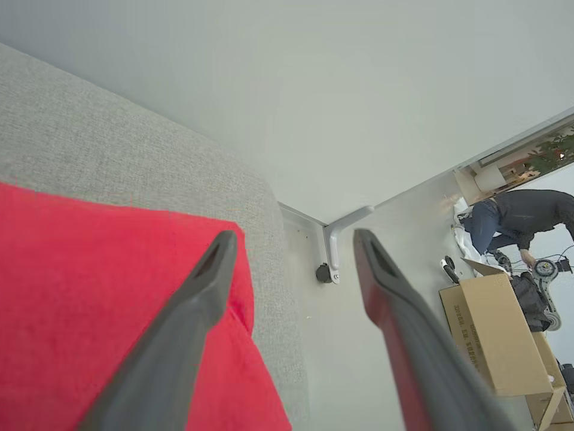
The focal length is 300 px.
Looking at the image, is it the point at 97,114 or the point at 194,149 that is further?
the point at 194,149

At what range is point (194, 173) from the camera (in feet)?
0.93

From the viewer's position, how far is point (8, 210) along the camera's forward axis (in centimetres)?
12.4

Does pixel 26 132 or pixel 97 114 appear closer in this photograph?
pixel 26 132

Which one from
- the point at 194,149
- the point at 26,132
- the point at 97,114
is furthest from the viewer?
the point at 194,149

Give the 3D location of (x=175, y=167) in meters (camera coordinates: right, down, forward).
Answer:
(-0.104, -0.045, 0.273)

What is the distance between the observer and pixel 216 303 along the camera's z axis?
0.09 m

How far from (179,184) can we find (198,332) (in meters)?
0.21

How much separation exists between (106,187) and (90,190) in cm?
1.1

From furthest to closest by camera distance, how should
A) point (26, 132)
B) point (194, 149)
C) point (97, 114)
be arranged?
1. point (194, 149)
2. point (97, 114)
3. point (26, 132)

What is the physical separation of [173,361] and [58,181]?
19.3 centimetres

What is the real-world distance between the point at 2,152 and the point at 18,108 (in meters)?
0.04

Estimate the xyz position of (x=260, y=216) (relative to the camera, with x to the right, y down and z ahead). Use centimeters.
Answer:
(-2.9, 0.2, 32.5)

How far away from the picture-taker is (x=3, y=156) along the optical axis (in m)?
0.18

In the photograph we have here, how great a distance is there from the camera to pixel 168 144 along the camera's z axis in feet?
0.92

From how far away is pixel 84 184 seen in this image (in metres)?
0.21

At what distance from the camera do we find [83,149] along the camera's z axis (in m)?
0.22

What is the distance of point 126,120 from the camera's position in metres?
0.26

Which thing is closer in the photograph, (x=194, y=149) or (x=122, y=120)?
(x=122, y=120)

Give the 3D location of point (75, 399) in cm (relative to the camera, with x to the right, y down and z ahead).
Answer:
(-8.6, 7.5, 11.6)

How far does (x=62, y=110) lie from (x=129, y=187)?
7.7cm

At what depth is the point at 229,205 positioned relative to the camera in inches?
11.75
